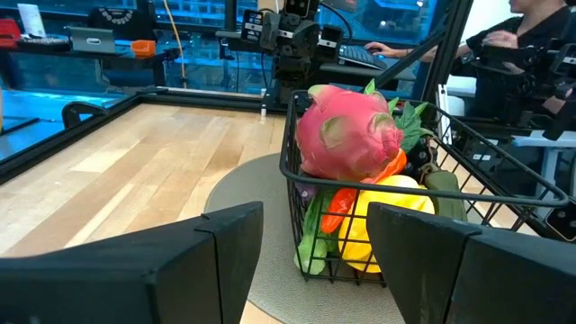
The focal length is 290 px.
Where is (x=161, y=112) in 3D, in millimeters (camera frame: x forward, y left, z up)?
(726, 323, 132)

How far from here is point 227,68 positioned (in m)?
2.83

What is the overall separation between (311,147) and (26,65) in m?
3.37

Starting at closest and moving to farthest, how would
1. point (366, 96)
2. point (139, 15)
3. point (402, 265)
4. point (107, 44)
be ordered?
point (402, 265) < point (366, 96) < point (107, 44) < point (139, 15)

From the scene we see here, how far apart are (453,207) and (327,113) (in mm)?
161

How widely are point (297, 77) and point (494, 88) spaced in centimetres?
60.9

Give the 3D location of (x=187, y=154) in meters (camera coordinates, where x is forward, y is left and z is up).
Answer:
(0.528, 0.187, 0.019)

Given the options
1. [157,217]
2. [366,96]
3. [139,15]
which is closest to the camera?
[366,96]

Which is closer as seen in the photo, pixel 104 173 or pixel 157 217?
pixel 157 217

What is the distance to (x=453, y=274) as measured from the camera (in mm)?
66

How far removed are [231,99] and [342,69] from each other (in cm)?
47.4

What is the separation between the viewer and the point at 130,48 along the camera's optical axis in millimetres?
1890

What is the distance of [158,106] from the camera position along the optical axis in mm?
762

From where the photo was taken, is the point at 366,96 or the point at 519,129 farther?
the point at 519,129

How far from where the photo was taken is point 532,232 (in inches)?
16.12

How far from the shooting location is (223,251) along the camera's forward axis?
67 millimetres

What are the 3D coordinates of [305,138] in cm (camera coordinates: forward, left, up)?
(29.7, -1.5, 2.7)

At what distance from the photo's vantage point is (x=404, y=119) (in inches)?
15.80

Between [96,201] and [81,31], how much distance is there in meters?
1.81

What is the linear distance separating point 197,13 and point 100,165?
2.63 m

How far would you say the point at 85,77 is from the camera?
2553mm

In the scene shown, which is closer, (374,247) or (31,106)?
(374,247)

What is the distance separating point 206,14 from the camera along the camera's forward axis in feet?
8.66
